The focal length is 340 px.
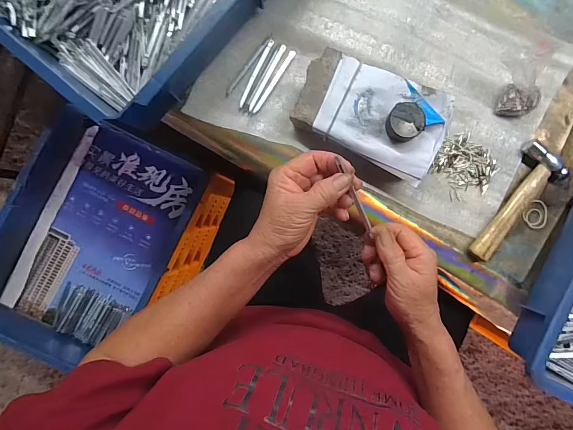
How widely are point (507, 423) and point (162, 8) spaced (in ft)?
3.838

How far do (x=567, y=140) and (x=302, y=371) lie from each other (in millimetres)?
419

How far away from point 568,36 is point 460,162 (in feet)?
0.687

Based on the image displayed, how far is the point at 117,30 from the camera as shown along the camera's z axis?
1.251 ft

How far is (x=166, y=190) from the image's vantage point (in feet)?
2.244

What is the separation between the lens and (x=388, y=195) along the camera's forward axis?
1.310 feet

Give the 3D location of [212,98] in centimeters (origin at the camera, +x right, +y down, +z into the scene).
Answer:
(-8.6, -13.7, 41.0)

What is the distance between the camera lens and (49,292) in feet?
2.231

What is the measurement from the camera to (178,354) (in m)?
0.318

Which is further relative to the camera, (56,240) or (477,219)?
(56,240)

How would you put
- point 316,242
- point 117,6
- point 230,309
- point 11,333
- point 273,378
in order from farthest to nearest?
point 316,242 > point 11,333 > point 117,6 > point 230,309 > point 273,378

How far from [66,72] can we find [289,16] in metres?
0.248

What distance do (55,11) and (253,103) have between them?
0.714 ft

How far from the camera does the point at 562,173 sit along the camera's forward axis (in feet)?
1.230

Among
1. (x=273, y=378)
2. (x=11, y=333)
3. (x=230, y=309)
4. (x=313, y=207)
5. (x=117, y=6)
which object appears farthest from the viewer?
(x=11, y=333)

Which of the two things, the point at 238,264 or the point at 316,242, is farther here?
the point at 316,242

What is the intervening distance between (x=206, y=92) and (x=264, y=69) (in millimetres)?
75

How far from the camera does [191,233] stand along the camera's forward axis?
0.754 meters

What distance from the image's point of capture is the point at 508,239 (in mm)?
395

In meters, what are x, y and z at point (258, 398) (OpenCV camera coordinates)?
(-0.019, 0.132, 0.246)

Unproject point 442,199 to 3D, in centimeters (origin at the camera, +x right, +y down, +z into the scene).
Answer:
(19.4, -1.9, 40.0)

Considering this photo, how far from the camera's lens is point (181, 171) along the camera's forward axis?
2.232 feet
